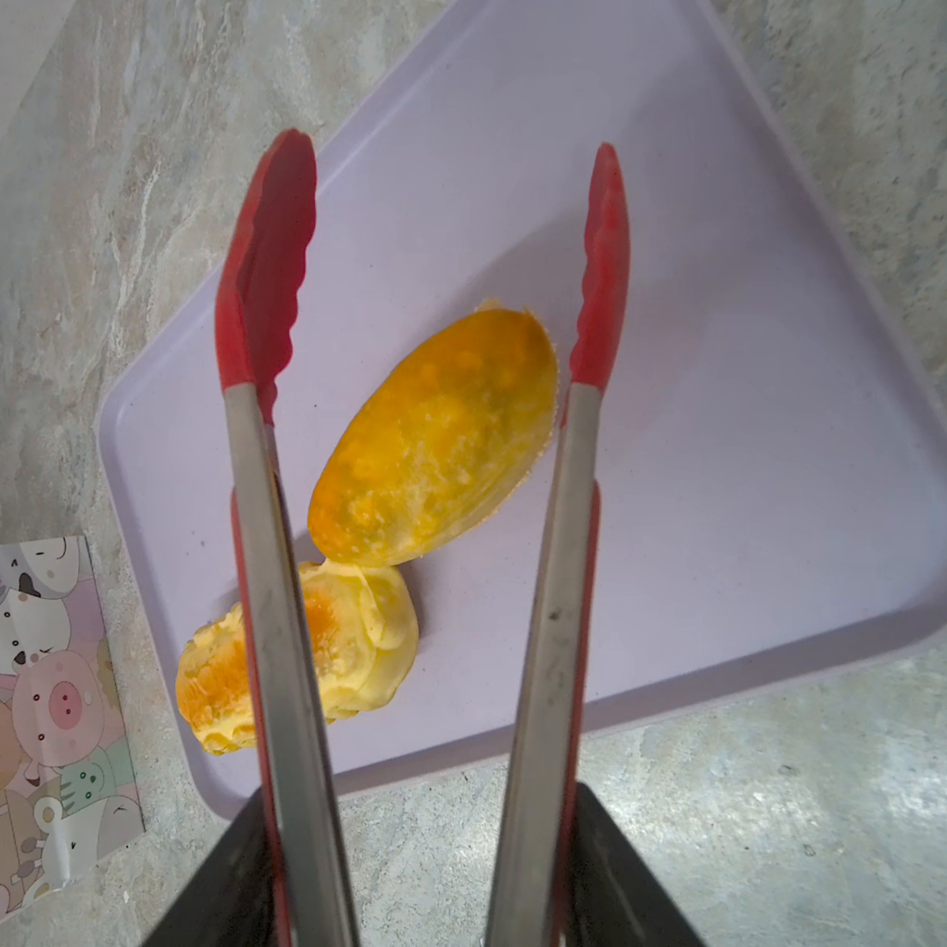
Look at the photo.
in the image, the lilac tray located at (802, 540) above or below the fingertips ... above
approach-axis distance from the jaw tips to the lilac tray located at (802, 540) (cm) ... 8.5
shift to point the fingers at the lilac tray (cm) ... 12.5 right / 0.3 up
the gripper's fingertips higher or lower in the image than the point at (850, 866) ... higher
